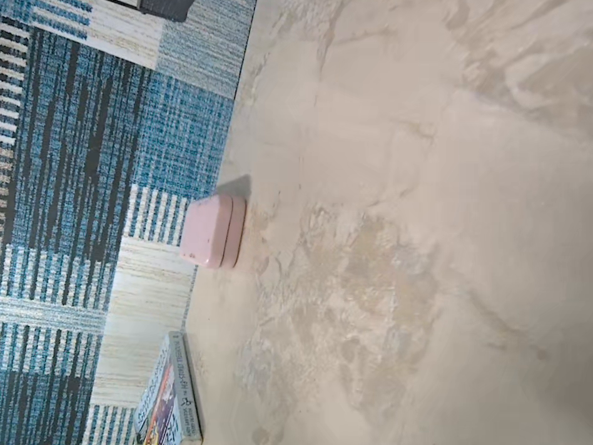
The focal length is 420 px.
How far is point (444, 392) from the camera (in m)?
0.151
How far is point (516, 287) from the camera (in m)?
0.132
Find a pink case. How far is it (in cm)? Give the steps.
Location: (210, 244)
Endpoints: (206, 266), (218, 194)
Size in the image = √((218 − 206)² + (266 − 194)²) = 73 px
Physical size ≈ 6.5 cm
Distance = focal length × physical size / size in the image = 420 × 6.5 / 73 = 37.4 cm
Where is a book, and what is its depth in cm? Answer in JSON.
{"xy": [168, 435], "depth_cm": 45.4}
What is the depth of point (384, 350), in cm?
18.5
